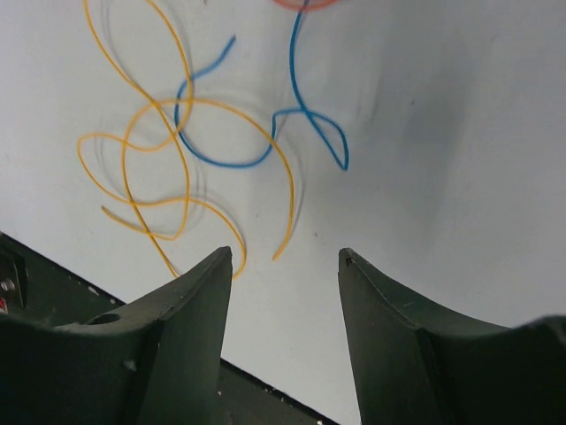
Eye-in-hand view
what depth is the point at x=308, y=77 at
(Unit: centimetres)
17.8 cm.
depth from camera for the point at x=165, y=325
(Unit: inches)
Approximately 2.8 in.
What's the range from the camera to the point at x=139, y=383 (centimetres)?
The point at x=139, y=383 sits about 5.9 cm away.
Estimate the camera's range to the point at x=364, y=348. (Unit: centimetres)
Roughly 9.8 cm from the viewpoint.
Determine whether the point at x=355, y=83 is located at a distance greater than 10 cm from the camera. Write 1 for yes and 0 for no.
1
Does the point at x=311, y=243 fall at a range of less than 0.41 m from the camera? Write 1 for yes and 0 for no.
1
